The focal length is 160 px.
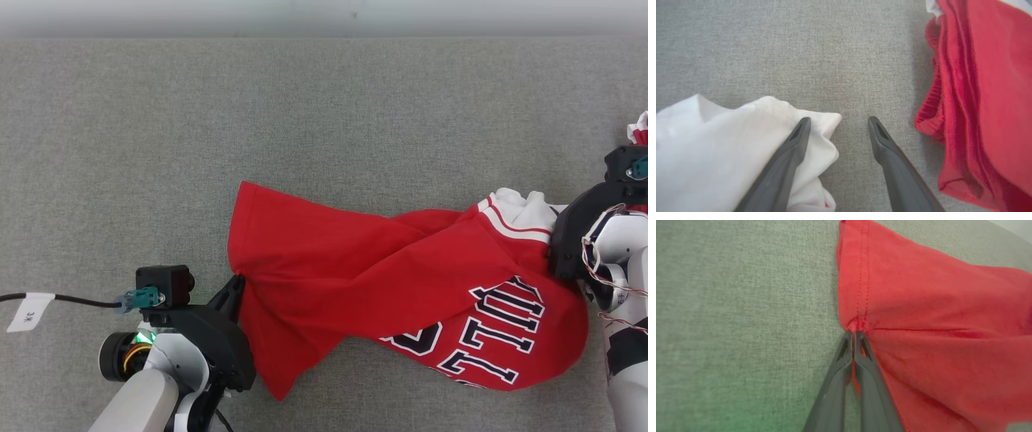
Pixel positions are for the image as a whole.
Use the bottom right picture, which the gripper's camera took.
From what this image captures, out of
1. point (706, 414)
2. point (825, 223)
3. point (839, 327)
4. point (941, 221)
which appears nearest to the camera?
point (706, 414)

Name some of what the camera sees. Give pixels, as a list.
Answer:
- stitched hem (862, 271)

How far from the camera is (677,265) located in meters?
0.09

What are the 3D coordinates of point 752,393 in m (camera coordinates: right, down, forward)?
(-0.045, 0.033, 0.080)

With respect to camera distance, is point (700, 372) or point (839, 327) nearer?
point (700, 372)

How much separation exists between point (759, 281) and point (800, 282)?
0.078 feet

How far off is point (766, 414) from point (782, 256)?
0.308 ft

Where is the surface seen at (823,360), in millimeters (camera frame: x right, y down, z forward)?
(-12, 20, 94)

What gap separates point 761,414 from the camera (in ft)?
0.26

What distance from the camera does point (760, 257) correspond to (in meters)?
0.10

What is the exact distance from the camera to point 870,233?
135 millimetres

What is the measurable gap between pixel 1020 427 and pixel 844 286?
0.672ft

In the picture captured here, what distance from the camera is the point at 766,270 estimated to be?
0.10 metres

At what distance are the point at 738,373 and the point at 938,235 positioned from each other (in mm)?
239

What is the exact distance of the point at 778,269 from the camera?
10.4 centimetres

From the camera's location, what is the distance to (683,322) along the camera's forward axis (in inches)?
3.15

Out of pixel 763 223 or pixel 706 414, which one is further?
pixel 763 223

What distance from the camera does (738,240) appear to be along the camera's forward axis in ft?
0.34
